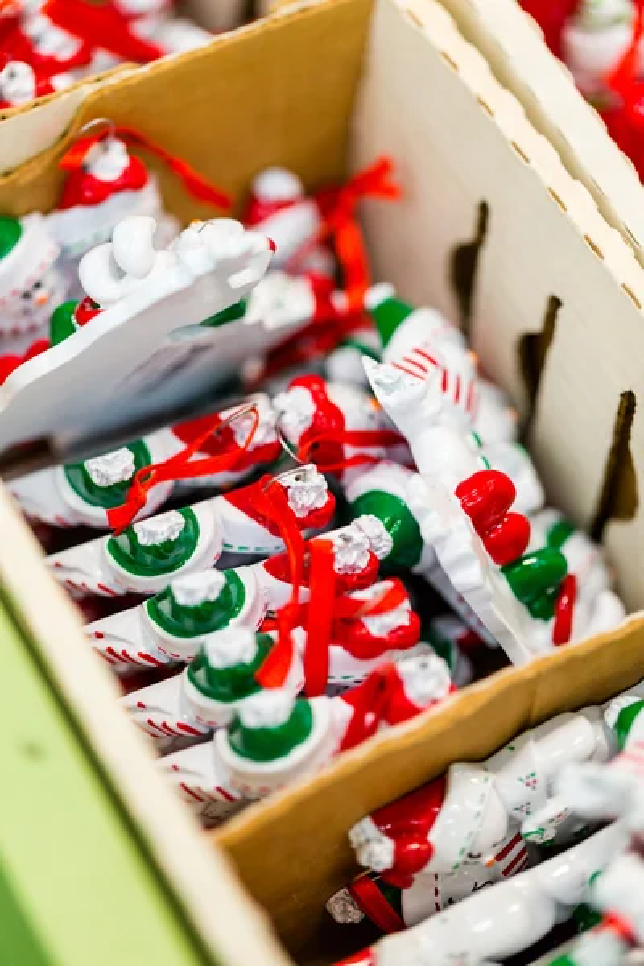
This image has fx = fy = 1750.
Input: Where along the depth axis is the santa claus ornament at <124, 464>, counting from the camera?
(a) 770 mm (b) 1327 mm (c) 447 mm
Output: c
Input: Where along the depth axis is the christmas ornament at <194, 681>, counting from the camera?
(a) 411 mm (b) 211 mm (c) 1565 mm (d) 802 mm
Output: a
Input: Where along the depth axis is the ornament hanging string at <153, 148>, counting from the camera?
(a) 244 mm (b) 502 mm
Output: b
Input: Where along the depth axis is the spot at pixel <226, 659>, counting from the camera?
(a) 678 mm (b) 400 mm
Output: b
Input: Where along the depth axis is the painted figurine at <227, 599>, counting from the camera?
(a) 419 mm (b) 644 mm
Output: a
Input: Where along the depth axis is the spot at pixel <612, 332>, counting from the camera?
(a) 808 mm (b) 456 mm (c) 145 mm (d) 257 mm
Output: b
